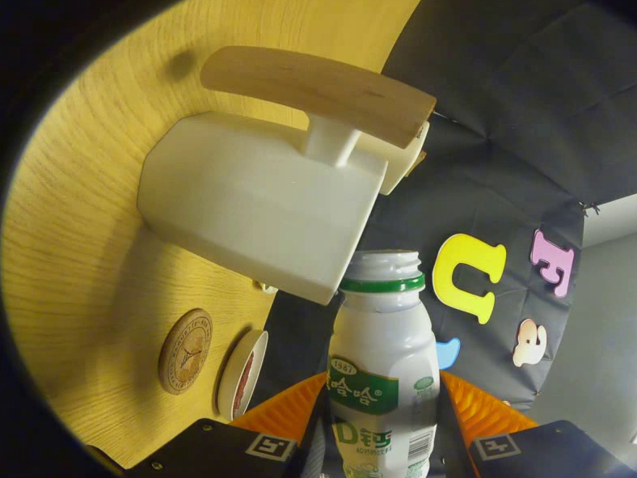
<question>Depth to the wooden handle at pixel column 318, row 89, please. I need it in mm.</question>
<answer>Estimated at 77 mm.</answer>
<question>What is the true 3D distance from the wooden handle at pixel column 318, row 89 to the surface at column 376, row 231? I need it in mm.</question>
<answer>That's roughly 874 mm.</answer>
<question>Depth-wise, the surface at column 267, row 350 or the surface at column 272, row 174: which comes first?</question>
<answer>Pretty sure it's the surface at column 272, row 174.</answer>
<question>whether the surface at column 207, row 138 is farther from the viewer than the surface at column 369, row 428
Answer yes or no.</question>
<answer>yes</answer>
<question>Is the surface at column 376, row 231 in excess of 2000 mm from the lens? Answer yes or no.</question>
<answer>no</answer>
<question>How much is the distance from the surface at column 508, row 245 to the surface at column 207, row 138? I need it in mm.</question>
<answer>Looks like 1268 mm.</answer>
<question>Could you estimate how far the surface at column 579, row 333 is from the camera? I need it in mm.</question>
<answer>Its depth is about 1569 mm.</answer>
